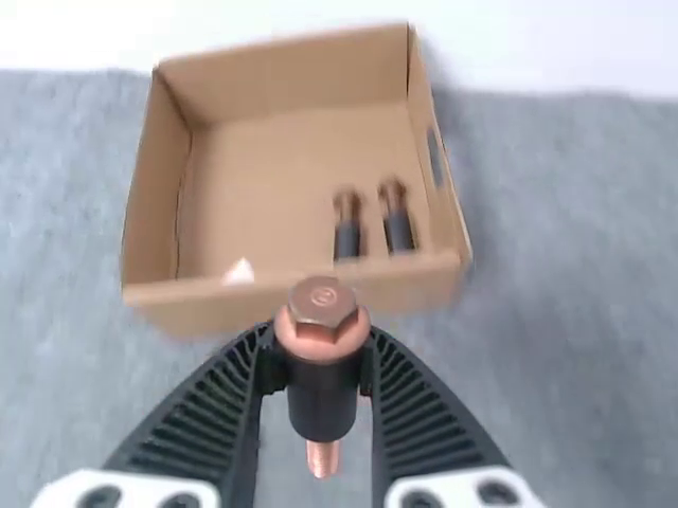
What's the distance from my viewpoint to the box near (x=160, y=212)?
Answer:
326 millimetres
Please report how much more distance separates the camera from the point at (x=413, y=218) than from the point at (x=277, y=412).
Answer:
53 millimetres
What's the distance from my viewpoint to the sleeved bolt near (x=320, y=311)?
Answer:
113 millimetres
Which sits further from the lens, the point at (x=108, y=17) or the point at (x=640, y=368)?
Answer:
the point at (x=108, y=17)
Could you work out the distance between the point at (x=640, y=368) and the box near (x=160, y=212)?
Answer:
317 millimetres
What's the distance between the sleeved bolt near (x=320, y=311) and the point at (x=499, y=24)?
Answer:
322 millimetres
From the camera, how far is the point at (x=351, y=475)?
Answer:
269 millimetres
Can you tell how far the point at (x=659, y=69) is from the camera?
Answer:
358 millimetres
